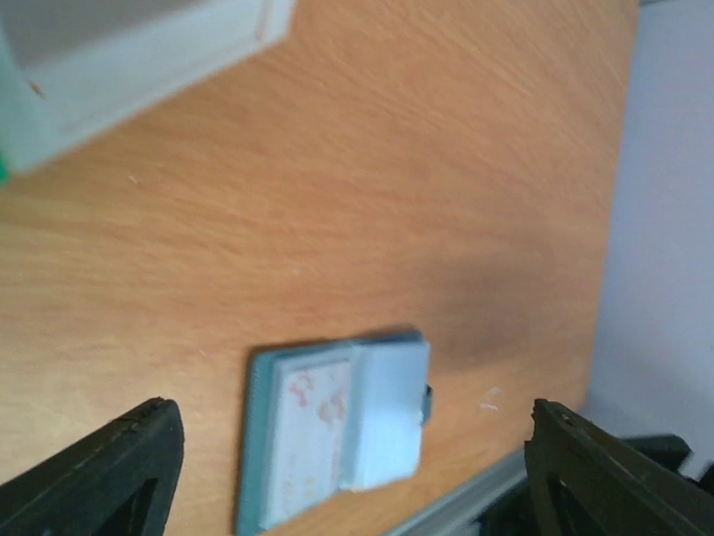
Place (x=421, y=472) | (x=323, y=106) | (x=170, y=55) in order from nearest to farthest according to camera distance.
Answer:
(x=170, y=55) → (x=323, y=106) → (x=421, y=472)

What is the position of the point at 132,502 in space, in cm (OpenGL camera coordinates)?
(-4.1, -4.3, -8.2)

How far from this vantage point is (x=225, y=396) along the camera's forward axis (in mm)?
228

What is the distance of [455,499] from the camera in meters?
0.435

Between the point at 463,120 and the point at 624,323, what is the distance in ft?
1.819

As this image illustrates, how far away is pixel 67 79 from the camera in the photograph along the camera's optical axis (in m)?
0.128

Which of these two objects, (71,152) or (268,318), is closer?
(71,152)

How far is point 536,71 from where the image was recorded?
459mm

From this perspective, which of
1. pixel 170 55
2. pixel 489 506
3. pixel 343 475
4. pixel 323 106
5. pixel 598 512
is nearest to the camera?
pixel 598 512

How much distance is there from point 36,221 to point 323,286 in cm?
15.0

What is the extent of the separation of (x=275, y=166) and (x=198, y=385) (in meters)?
0.117

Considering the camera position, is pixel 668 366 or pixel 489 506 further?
pixel 668 366

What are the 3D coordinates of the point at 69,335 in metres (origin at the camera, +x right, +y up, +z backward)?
(-0.112, -0.026, -0.172)

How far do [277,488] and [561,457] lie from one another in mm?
200

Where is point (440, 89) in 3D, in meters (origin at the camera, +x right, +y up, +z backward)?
(0.063, 0.135, -0.338)

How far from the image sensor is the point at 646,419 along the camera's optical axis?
72.6 cm

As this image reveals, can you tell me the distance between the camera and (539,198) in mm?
502

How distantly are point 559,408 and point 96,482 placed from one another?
82 mm

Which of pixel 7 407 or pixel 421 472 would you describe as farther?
pixel 421 472

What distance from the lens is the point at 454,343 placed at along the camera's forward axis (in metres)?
0.395

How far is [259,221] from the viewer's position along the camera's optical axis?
0.231 metres

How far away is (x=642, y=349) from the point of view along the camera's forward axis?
0.725 metres

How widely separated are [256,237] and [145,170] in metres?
0.064
